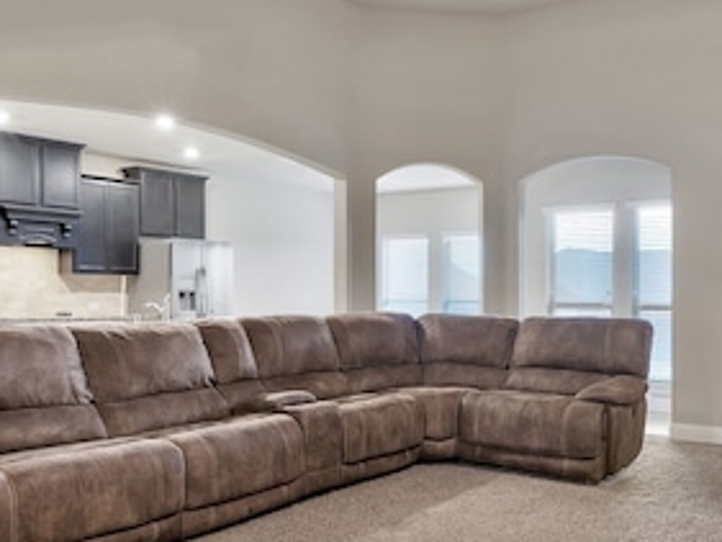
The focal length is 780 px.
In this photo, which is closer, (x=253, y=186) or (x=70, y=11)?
(x=70, y=11)

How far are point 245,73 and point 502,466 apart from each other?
3.23 meters

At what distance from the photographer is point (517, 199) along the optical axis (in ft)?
21.7

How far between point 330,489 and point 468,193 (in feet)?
20.8

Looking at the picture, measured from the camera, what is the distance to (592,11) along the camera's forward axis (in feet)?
20.3

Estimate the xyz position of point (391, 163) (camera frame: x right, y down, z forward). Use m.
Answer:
(0.28, -0.92, 6.62)

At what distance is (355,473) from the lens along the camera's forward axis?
14.3 feet

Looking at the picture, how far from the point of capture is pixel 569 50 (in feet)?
20.7

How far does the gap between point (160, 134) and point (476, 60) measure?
3030mm

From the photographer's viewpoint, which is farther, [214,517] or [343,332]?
[343,332]

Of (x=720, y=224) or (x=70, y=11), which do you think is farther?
(x=720, y=224)

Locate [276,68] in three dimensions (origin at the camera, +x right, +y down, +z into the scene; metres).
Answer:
(-0.61, -1.51, 5.85)

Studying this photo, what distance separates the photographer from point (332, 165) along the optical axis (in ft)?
20.9

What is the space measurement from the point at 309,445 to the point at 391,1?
4.02 meters

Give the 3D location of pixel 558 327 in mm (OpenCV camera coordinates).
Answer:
(1377, 391, 5246)

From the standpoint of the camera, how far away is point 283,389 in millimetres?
4762

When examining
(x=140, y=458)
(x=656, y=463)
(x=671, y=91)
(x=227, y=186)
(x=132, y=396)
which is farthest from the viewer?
(x=227, y=186)

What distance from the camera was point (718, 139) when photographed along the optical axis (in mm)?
5554

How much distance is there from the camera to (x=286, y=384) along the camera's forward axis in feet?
15.8

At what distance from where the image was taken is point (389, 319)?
5.59m

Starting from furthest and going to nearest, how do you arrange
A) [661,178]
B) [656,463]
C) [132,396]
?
[661,178], [656,463], [132,396]

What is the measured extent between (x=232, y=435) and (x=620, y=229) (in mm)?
5454

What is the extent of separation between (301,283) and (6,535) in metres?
7.99
